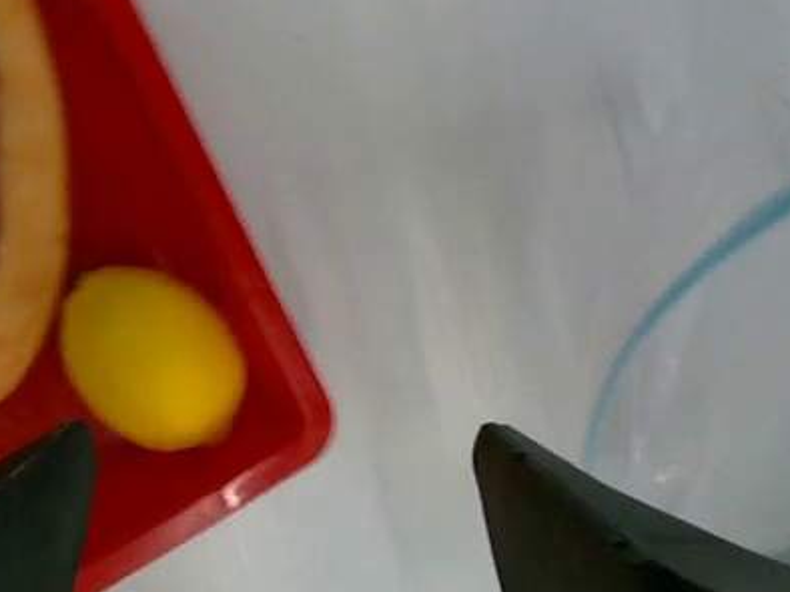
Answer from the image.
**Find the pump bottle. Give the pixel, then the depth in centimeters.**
No pump bottle in this image

**Find the tray. Give the pixel, then the depth in centimeters.**
(x=293, y=426), 32.9cm

